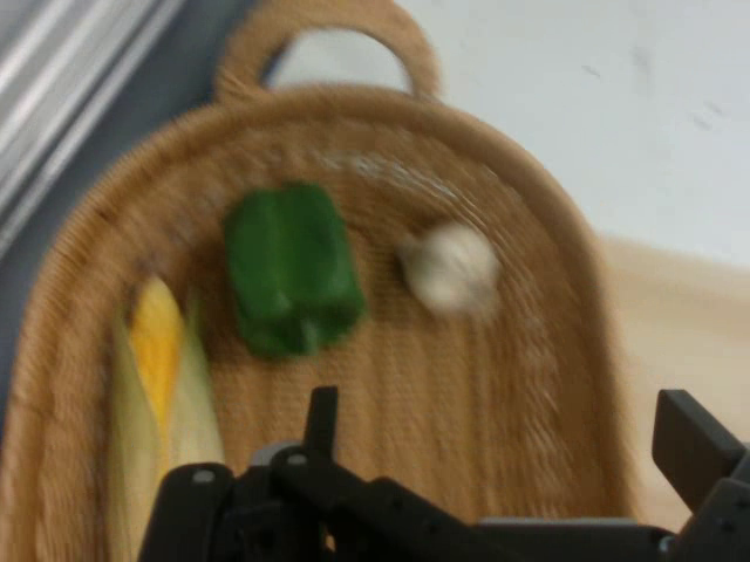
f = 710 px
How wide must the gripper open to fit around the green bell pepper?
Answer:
roughly 5.7 centimeters
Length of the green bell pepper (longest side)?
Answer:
roughly 8.4 centimeters
